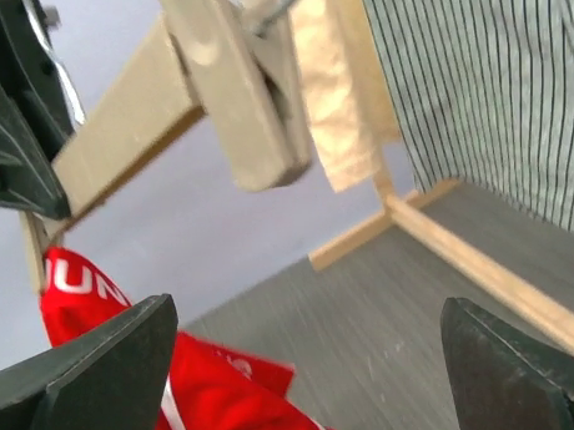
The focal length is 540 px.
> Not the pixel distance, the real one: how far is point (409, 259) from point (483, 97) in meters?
about 0.370 m
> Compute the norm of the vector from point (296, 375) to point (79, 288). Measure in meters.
about 0.349 m
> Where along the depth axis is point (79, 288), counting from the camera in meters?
about 0.307 m
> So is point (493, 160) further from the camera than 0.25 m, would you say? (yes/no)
yes
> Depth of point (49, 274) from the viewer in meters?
about 0.305 m
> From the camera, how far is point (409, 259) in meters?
about 0.682 m
